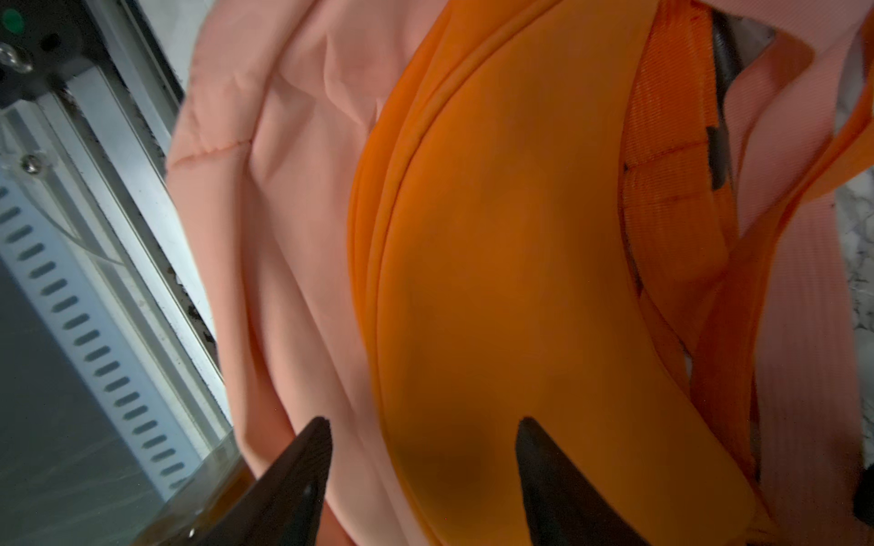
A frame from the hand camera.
peach bag pixel:
[293, 236]
